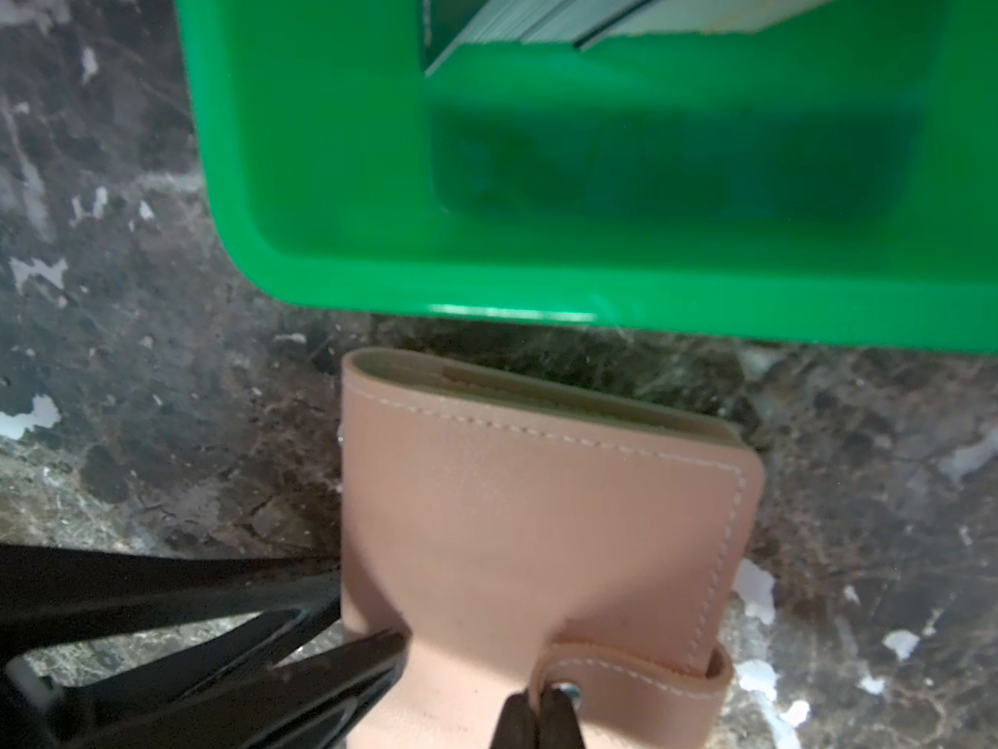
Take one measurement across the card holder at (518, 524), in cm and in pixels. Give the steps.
Real size ≈ 7.6 cm
Opposite edges: (342, 576), (719, 644)
Size in the image = √((719 - 342)² + (644 - 576)²) = 383 px
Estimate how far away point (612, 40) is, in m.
0.08
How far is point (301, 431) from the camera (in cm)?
11.8
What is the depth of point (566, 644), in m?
0.10
